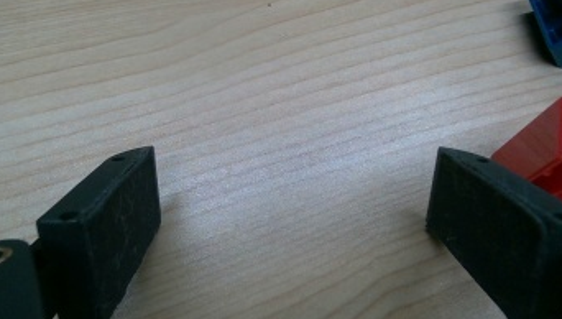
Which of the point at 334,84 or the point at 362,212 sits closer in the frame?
the point at 362,212

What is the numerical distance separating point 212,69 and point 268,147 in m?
0.04

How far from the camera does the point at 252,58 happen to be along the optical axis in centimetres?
13.1

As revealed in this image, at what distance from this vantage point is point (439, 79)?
13.1 cm

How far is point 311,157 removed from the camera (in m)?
0.11

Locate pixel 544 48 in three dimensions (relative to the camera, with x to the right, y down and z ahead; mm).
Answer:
(100, -42, 140)

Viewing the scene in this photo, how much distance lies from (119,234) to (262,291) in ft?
0.14

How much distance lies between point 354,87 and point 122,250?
0.303 feet

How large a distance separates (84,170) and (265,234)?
6.0 centimetres

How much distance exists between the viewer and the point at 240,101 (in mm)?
122

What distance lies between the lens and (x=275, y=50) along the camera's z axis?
0.13 meters

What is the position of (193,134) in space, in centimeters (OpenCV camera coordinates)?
(-2.9, -0.8, 11.5)

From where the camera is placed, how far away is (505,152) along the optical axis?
9.6 cm

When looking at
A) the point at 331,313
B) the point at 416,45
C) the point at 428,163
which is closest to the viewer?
the point at 331,313

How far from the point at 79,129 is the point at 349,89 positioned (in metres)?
0.09

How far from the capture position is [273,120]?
119 mm

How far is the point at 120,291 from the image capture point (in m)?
0.07

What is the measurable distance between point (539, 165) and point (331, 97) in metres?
0.06

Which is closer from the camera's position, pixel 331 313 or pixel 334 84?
pixel 331 313

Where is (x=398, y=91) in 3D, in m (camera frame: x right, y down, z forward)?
(0.041, -0.024, 0.127)

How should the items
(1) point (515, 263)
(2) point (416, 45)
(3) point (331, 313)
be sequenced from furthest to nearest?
(2) point (416, 45) → (3) point (331, 313) → (1) point (515, 263)

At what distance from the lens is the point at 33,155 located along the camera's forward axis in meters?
0.11

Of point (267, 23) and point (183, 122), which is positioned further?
point (267, 23)
